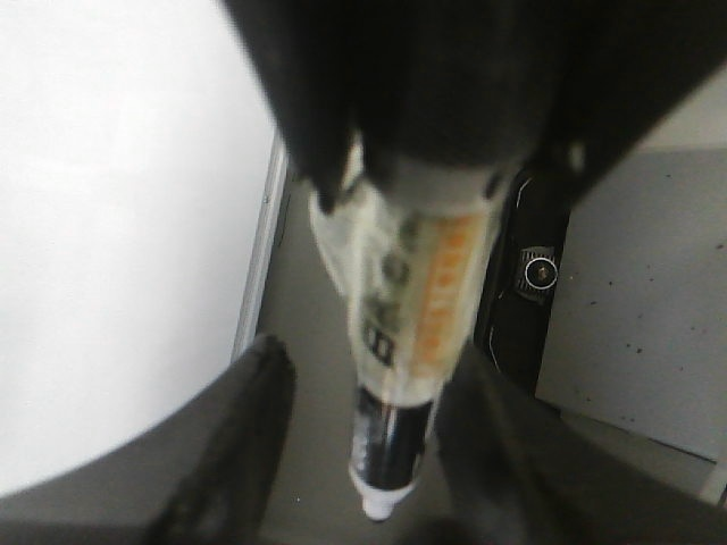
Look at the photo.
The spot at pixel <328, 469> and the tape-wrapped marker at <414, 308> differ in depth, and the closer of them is the tape-wrapped marker at <414, 308>.
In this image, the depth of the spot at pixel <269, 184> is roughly forty-one centimetres.
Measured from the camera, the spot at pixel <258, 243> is forty-one centimetres away.
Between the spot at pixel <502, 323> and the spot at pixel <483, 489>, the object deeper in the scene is the spot at pixel <502, 323>.
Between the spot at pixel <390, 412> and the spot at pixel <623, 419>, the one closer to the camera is the spot at pixel <390, 412>.
